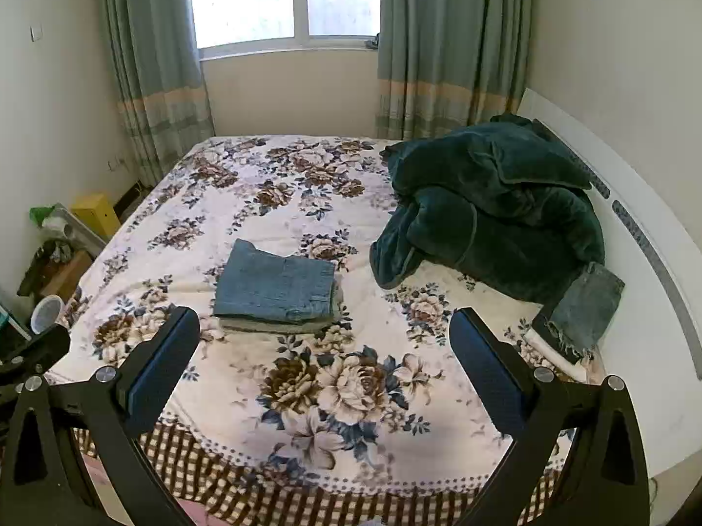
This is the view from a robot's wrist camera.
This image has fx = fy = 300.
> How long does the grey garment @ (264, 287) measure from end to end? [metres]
0.304 metres
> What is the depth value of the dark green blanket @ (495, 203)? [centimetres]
80.9 centimetres
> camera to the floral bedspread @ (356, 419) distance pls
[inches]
22.5 inches
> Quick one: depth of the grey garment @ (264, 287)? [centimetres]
76.4 centimetres
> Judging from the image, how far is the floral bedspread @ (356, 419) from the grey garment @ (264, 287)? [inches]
16.0 inches
